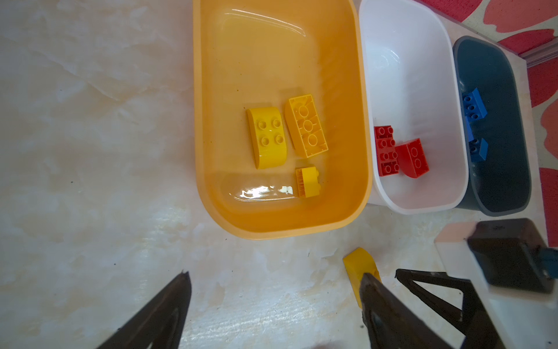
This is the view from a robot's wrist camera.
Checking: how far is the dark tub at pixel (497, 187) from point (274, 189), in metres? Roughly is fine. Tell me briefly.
Measured point to point, the dark tub at pixel (497, 187) and point (274, 189) are 0.40 m apart.
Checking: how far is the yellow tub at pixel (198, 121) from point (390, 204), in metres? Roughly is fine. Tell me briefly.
Measured point to point, the yellow tub at pixel (198, 121) and point (390, 204) are 0.20 m apart.
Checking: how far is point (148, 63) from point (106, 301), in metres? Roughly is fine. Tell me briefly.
Measured point to point, point (148, 63) and point (106, 301) are 0.21 m apart.
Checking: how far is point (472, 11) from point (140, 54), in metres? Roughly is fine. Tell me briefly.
Measured point to point, point (472, 11) and point (140, 54) are 0.64 m apart.
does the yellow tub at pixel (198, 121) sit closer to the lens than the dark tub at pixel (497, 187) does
Yes.
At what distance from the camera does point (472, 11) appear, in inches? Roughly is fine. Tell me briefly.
From the lens, point (472, 11) is about 17 in away.
